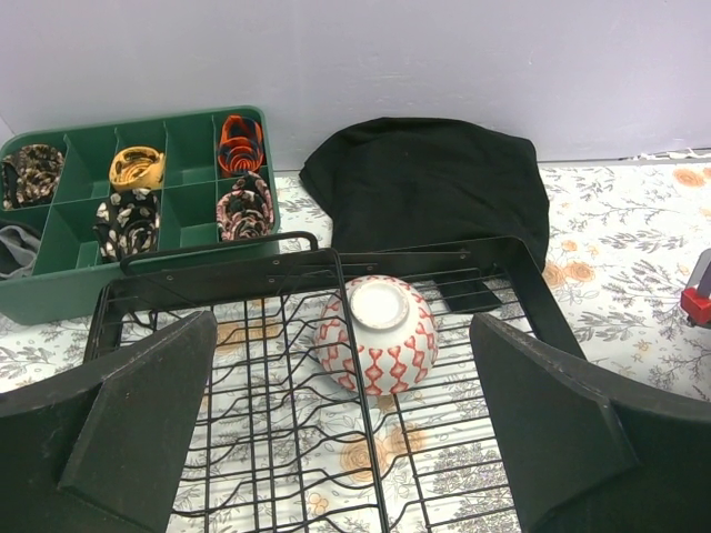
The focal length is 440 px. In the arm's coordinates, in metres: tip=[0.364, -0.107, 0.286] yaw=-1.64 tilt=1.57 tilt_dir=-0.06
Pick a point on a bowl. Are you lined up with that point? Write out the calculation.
Bowl: at (393, 321)
Where the gripper would land, going straight down: (337, 499)
Offset right in the image ~ 0.043 m
Offset up in the image ~ 0.115 m
Image right, in the arm's axes = (cos(yaw), sin(yaw)) = (cos(-1.64), sin(-1.64)) = (-0.069, -0.998)
Image up, in the arm's axes = (-sin(yaw), cos(yaw)) = (0.998, -0.069)
Move = offset right * image right + offset up * image up = 0.043 * (-0.069, -0.998) + 0.115 * (0.998, -0.069) = (0.112, -0.051) m
New position = tip + move = (0.364, -0.107) + (0.112, -0.051) = (0.476, -0.158) m
Length of the move = sqrt(0.112**2 + (-0.051)**2) = 0.123 m
Lined up (within 0.02 m)? 0.123 >= 0.02, so no
